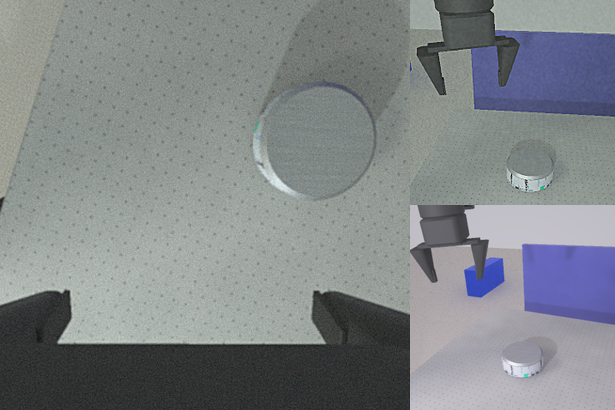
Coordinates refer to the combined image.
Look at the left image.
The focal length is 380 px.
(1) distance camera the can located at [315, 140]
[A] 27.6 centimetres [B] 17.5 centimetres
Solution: A
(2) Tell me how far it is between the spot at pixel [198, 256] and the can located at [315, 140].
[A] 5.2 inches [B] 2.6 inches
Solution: A
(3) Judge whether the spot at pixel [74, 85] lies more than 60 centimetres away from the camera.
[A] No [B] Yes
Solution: A
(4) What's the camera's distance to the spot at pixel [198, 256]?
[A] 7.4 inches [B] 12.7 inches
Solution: B
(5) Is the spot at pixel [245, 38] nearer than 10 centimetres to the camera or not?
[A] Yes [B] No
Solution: B
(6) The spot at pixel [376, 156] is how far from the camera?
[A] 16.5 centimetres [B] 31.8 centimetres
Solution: B
